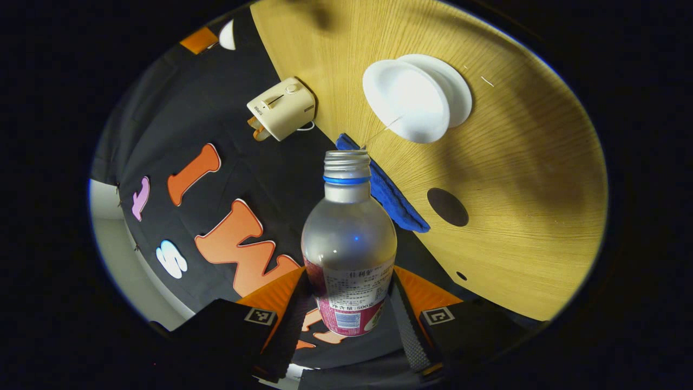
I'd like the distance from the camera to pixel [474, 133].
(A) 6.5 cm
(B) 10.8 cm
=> B
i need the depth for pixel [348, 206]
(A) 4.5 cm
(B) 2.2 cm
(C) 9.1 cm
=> C
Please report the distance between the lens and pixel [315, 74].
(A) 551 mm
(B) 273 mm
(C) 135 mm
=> B
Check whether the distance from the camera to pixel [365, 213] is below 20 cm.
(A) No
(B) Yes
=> B
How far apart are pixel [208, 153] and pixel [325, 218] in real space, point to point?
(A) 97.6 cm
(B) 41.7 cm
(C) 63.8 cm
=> C
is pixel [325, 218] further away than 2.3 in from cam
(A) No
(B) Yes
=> B
